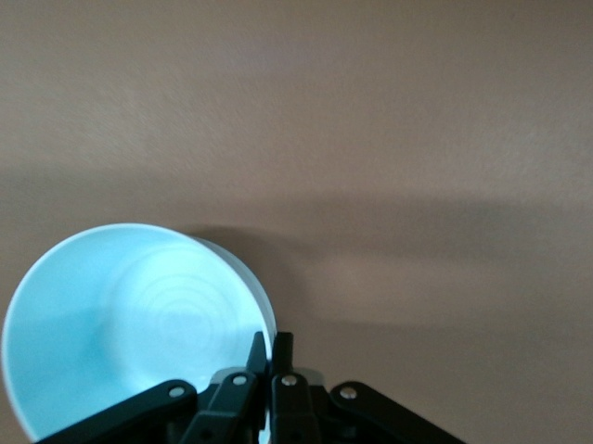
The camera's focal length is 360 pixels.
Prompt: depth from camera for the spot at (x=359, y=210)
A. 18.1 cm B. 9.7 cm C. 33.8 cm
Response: A

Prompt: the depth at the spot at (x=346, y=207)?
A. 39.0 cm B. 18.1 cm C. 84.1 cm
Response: B

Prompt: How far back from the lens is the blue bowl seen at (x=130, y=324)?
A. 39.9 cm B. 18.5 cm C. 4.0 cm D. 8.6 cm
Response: B

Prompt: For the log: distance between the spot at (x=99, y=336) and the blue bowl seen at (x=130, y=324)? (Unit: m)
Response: 0.015 m

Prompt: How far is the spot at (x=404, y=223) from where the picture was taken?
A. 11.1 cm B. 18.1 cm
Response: B

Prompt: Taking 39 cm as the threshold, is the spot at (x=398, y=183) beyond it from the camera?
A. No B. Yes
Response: A

